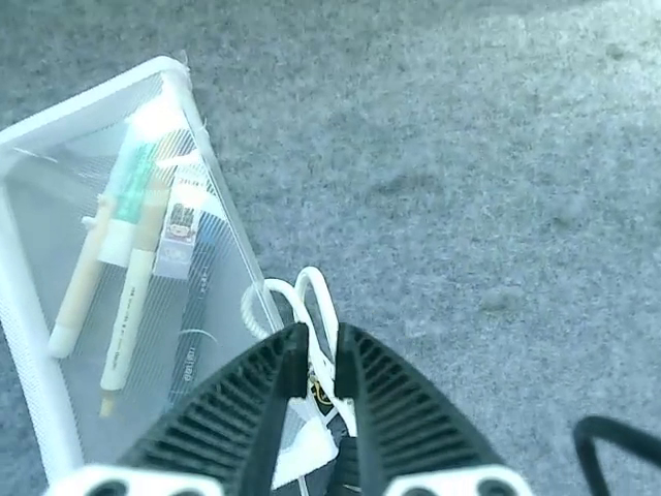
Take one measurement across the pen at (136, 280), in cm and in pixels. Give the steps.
Real size ≈ 12.6 cm
Opposite edges: (105, 416), (162, 169)
Size in the image = √((162 - 105)² + (416 - 169)²) = 253 px
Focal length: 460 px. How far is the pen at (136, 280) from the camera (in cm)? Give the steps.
Distance = focal length · real size / size in the image = 460 · 12.6 / 253 = 22.9 cm
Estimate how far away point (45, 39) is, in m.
0.275
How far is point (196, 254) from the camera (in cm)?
23.9
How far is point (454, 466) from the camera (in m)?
0.079
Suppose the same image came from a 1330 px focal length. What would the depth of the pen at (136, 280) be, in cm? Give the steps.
Distance = focal length · real size / size in the image = 1330 · 12.6 / 253 = 66.2 cm
